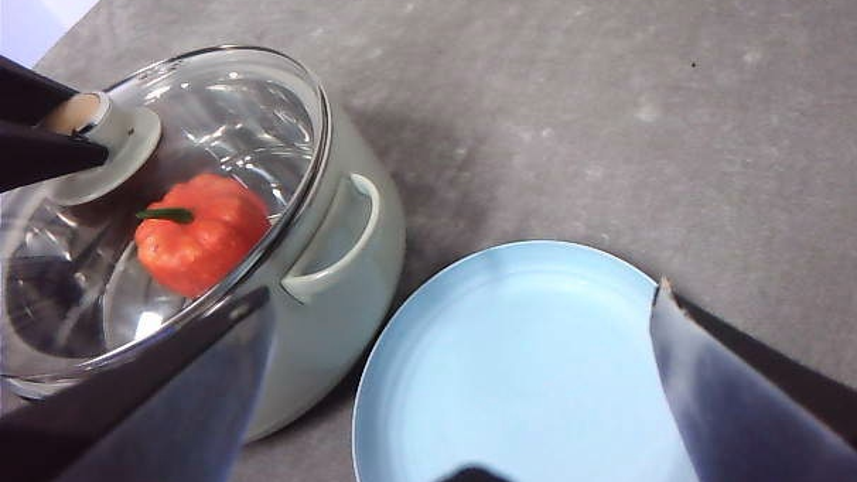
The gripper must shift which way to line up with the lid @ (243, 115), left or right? left
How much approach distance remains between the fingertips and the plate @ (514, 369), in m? 0.200 metres
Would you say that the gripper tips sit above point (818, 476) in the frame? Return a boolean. true
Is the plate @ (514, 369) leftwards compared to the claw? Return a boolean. false
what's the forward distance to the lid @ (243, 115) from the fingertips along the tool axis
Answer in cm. 33.4 centimetres
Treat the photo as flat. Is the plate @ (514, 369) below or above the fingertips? below
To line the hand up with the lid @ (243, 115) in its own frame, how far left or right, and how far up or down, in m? left: 0.159 metres, down: 0.051 metres
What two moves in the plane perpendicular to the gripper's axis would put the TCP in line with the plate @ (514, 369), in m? right: 0.031 metres, down: 0.172 metres
